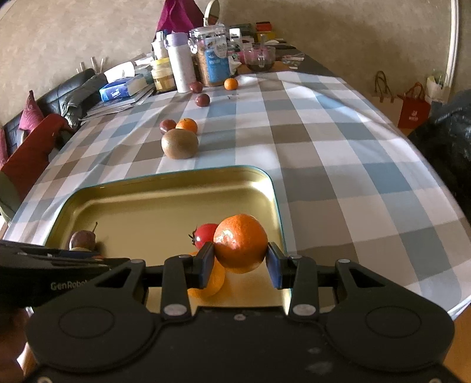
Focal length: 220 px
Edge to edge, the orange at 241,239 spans 3 cm.
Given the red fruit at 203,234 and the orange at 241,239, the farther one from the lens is the red fruit.
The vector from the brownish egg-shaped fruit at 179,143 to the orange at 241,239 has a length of 24 cm.
